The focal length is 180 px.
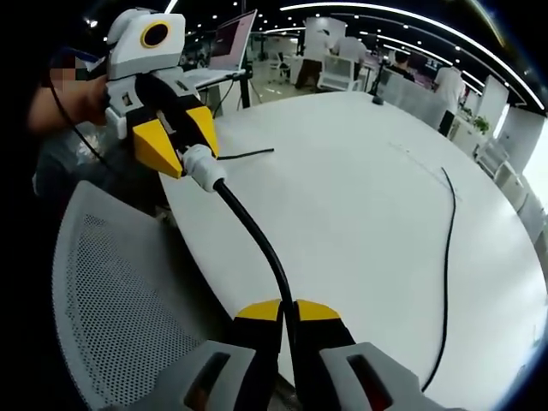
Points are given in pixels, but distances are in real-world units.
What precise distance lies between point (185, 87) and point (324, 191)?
27.1cm

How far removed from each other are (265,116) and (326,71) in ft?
7.267

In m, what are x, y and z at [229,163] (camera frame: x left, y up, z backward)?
(0.111, 0.102, -0.363)

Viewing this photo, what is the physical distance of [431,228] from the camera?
26.9 cm

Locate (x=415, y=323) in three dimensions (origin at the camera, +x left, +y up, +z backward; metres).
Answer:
(-0.191, -0.159, -0.167)

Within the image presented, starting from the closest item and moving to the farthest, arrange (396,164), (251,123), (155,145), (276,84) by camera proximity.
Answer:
(155,145) < (396,164) < (251,123) < (276,84)

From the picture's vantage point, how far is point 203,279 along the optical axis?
0.237 meters

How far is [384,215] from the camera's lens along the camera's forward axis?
288mm

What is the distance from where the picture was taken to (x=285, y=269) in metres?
0.228

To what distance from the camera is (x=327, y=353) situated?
49 millimetres

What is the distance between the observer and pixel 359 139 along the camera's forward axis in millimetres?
456

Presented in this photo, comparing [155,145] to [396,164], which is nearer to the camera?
[155,145]

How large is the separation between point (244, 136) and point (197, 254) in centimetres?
33.0

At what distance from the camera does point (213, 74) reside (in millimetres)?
459

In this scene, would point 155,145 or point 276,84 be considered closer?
point 155,145

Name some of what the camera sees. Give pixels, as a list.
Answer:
- chair (111, 307)

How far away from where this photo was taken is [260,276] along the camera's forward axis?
0.723 ft

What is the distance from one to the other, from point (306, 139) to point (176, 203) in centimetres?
33.8
